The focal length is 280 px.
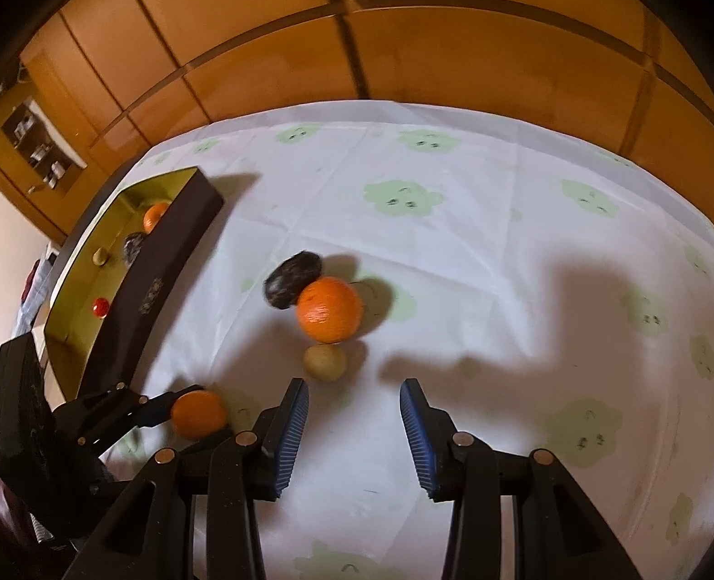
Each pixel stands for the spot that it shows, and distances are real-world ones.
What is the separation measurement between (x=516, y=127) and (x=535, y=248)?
0.187m

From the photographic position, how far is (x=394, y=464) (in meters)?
0.134

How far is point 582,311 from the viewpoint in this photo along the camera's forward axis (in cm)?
15.1

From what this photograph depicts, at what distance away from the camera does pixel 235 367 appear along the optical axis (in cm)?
18.2

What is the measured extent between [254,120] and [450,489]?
523mm

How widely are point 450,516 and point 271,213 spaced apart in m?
0.276

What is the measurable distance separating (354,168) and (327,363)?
0.637ft

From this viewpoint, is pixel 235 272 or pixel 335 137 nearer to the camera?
pixel 235 272

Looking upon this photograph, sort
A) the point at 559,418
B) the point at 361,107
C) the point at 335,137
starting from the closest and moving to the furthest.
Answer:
the point at 559,418, the point at 335,137, the point at 361,107

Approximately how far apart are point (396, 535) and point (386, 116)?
0.405 meters

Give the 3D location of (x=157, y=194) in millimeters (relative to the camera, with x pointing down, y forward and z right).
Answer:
(-145, 312, -286)

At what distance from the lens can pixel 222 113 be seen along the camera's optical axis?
46.2 cm

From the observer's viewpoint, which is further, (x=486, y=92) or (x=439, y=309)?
(x=486, y=92)

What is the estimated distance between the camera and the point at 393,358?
0.166 meters

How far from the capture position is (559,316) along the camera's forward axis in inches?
6.04

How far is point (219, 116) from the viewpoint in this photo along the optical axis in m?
0.471

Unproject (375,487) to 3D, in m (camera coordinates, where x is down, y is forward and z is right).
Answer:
(0.110, 0.128, 0.011)

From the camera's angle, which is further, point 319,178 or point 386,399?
point 319,178

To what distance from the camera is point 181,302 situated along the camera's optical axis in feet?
0.731

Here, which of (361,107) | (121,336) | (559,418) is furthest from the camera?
(361,107)

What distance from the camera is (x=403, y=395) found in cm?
11.2

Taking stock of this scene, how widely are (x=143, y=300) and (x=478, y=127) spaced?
394 millimetres

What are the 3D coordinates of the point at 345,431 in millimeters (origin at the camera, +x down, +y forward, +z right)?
(82, 148, -7)
